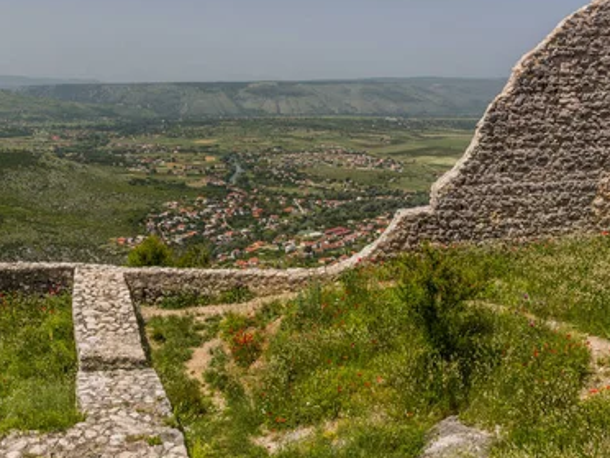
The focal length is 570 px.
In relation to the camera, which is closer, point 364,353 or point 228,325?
point 364,353

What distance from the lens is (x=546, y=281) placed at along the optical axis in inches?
403

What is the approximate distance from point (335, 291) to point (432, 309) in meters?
3.15

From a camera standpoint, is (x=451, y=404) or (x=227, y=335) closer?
(x=451, y=404)

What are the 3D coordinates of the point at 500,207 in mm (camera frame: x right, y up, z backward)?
(3974, 428, -12281)

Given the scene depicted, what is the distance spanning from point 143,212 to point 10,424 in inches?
2256

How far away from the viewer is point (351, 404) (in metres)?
7.34

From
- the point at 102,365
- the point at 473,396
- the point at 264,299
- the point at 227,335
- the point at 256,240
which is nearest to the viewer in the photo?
the point at 473,396

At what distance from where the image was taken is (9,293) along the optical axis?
11.7 metres

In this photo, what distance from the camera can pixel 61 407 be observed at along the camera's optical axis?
6.92 m

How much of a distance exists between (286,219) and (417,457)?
5196 cm

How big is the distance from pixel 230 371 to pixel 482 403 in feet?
13.4

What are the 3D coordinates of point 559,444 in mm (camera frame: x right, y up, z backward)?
(2399, -2048, -5711)

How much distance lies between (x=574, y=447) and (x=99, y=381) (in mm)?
5775

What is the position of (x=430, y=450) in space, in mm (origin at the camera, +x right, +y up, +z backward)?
(1298, -2330, -6148)

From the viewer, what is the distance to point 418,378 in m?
7.46

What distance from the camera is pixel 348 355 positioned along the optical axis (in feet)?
28.0

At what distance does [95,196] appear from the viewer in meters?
66.1

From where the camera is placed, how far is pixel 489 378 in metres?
7.21

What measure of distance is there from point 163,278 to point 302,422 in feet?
19.9

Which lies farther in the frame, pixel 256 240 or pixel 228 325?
pixel 256 240

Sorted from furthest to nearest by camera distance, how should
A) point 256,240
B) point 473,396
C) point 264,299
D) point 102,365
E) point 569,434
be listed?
point 256,240, point 264,299, point 102,365, point 473,396, point 569,434

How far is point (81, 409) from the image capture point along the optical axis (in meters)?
6.74
